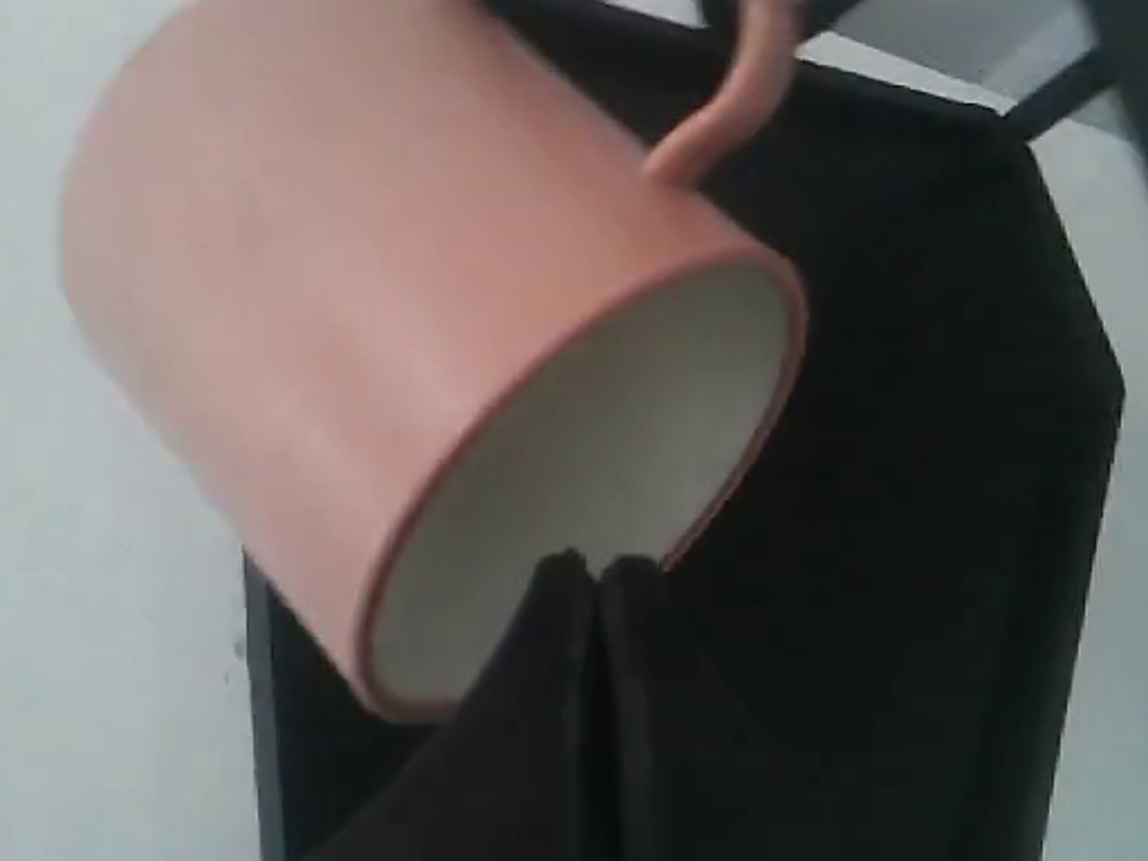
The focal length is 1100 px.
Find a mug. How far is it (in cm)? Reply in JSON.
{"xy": [449, 337], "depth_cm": 12.9}
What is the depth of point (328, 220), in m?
0.139
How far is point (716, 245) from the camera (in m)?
0.144
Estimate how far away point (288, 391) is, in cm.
13.5
